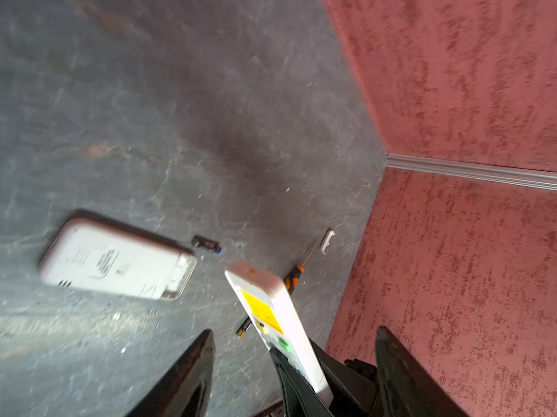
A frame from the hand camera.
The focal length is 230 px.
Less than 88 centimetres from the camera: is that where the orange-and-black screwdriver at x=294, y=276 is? yes
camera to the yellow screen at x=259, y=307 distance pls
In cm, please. 15.7 centimetres
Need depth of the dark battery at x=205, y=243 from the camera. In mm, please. 320 millimetres
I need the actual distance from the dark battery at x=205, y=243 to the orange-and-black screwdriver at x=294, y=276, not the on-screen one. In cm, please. 22.2 centimetres
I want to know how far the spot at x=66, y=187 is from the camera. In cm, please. 21.1 centimetres
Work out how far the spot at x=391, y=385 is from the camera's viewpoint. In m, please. 0.078 metres
